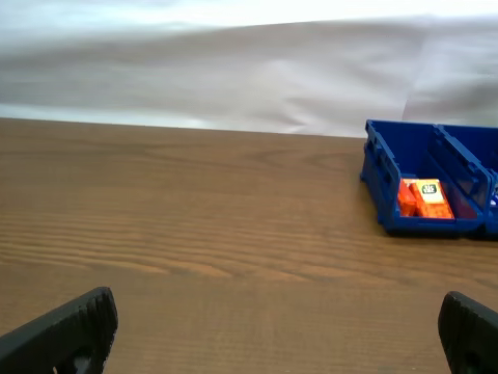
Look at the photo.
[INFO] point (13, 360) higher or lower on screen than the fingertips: Lower.
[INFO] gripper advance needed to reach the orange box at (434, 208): 28 centimeters.
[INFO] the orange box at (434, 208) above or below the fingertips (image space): Above.
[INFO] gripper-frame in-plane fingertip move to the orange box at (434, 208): 17 centimeters right, then 12 centimeters down.
